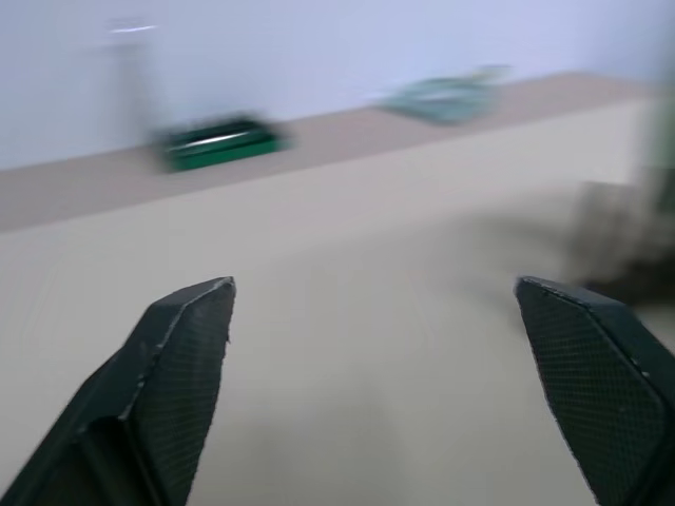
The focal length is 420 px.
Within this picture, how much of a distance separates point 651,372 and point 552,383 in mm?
27

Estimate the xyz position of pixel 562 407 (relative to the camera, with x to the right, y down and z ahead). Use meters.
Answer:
(0.044, 0.030, 0.081)

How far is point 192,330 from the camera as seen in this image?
0.248 ft

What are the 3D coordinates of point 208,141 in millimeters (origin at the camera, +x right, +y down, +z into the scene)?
(-163, -142, 529)

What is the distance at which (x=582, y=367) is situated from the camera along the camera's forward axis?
0.244 feet

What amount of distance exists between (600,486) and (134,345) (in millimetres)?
80

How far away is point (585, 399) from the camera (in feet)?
0.241

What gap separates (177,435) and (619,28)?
3.624 ft

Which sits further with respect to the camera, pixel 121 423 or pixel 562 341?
pixel 562 341

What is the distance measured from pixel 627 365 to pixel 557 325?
0.020m

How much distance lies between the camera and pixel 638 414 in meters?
0.061

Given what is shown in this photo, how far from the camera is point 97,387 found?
0.196 feet

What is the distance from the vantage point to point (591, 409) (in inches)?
2.84

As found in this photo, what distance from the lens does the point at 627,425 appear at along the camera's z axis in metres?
0.063

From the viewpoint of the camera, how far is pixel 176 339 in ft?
0.226

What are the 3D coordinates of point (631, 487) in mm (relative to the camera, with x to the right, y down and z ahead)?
(44, 35, 63)

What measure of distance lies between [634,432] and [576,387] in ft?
0.049

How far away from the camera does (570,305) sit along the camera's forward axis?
3.09 inches
